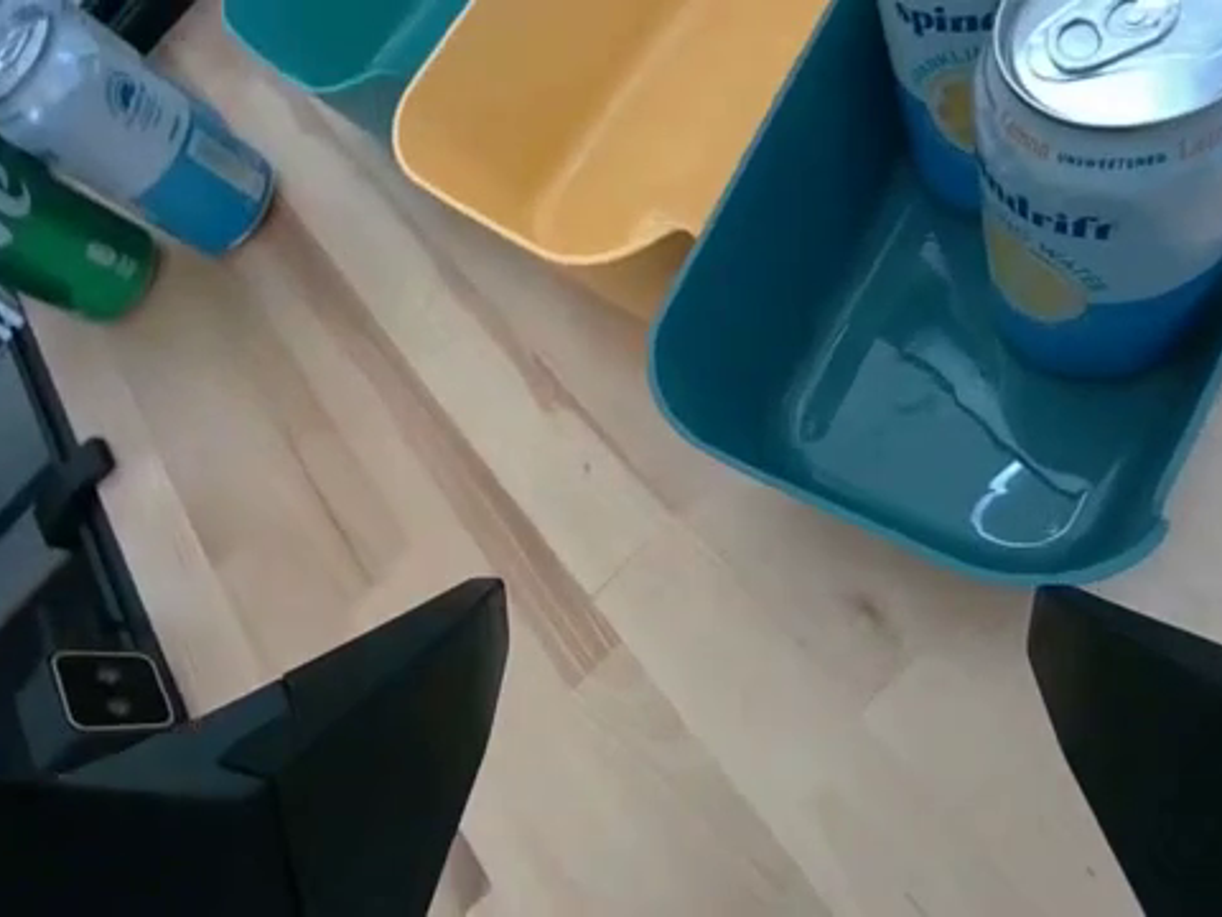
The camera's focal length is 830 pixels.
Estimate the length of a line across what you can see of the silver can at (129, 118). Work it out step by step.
Physical size ≈ 6.2 cm
Edge pixels: (82, 182), (159, 78)
Size in the image = sqrt((159 - 82)^2 + (182 - 78)^2) = 129 px
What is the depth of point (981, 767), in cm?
24.7
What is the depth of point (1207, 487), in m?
0.246
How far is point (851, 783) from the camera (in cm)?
26.0
